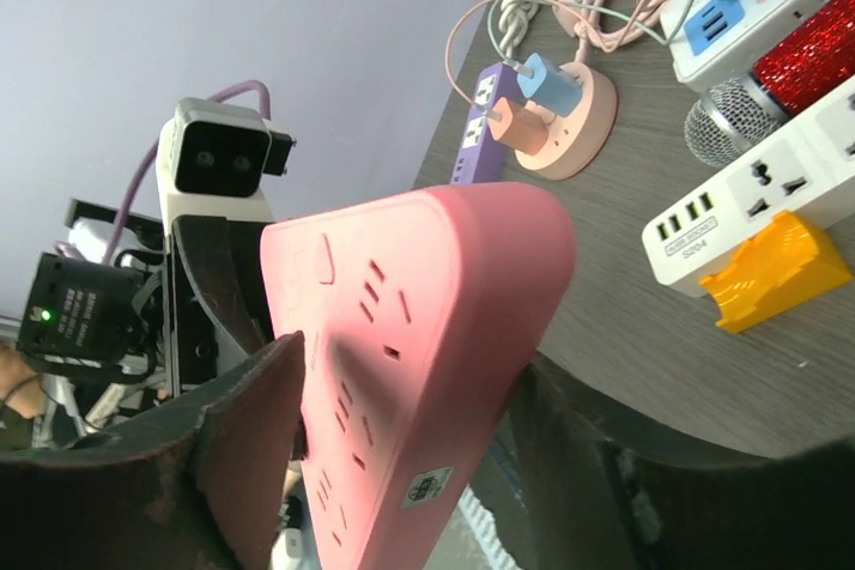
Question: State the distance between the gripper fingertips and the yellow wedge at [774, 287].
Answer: roughly 0.220 metres

